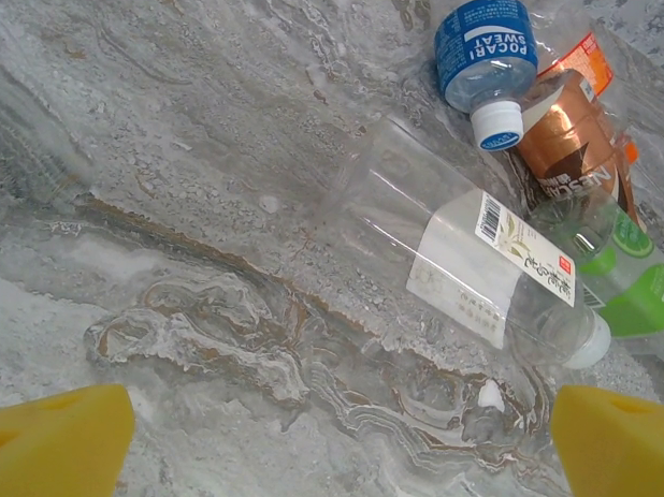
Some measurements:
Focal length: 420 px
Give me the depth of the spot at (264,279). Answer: 219 millimetres
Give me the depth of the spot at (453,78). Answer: 278 millimetres
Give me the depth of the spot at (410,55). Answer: 309 millimetres
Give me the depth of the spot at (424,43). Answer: 319 millimetres
